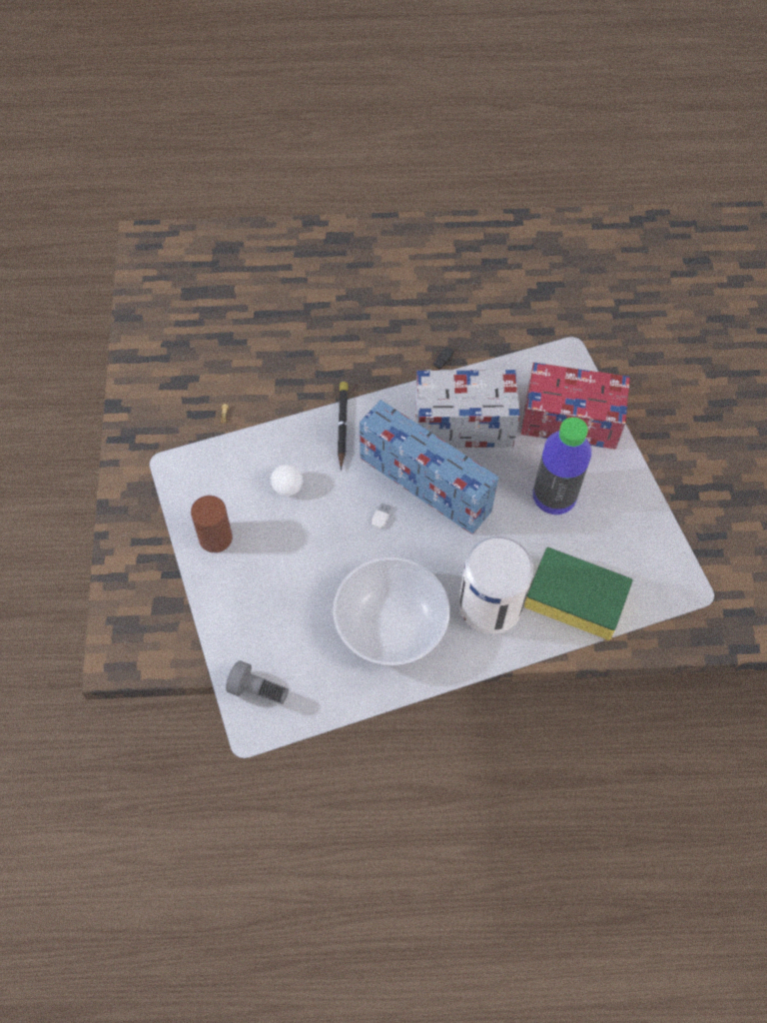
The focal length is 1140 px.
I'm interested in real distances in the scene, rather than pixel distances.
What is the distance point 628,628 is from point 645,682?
0.681m

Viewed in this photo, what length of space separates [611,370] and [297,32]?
5.362 feet

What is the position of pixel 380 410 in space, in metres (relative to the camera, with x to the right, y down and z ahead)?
(-0.004, -0.120, 1.355)

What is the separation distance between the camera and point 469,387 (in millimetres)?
1389

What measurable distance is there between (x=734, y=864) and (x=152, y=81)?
2.069 m

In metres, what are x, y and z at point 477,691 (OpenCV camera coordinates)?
(0.161, 0.308, 1.950)

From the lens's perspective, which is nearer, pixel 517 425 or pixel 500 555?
pixel 500 555

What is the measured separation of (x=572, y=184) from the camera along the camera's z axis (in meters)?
2.499

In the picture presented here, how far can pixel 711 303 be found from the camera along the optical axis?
5.071 feet

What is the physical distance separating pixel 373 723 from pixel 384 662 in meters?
0.692

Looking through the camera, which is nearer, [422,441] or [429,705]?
[422,441]

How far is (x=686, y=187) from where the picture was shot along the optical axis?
2498mm

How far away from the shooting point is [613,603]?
1295 mm

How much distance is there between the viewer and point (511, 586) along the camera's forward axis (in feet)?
4.011

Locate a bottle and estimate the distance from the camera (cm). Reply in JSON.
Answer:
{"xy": [562, 468], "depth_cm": 129.4}

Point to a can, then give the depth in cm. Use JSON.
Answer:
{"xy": [494, 584], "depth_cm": 122.3}

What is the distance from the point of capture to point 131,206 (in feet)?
8.064

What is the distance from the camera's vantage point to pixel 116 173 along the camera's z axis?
2.502m
